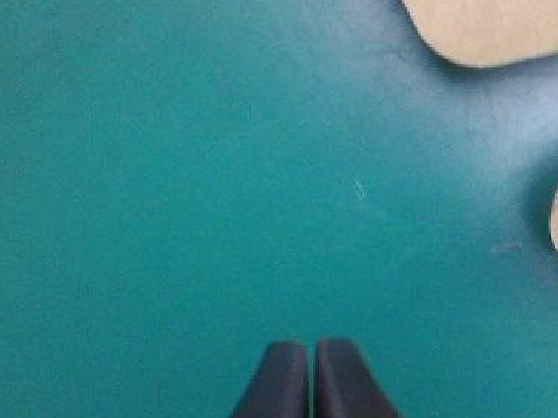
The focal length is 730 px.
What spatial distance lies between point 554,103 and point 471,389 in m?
0.095

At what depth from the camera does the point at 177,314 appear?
0.262m

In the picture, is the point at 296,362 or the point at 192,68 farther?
the point at 192,68

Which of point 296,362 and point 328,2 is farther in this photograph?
point 328,2

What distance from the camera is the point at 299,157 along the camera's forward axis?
0.246m

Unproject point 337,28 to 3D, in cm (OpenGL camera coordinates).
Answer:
(1.9, 5.9, -24.0)

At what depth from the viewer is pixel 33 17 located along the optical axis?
0.871 feet

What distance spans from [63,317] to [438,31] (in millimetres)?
167

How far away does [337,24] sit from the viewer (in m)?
0.240

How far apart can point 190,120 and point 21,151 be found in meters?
0.066

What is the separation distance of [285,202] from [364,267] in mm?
34

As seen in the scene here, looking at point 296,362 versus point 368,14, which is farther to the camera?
point 368,14

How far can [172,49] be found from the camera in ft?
0.834

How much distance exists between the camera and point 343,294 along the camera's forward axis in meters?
0.246

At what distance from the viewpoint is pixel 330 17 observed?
24.0cm

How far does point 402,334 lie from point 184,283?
0.256 feet

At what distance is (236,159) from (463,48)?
8.3cm

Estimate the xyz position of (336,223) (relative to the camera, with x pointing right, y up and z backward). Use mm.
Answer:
(19, -5, -245)

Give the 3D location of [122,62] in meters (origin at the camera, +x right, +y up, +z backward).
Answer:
(-0.055, 0.051, -0.259)

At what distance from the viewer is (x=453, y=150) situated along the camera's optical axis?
234 mm

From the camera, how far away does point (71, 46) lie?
0.263 meters
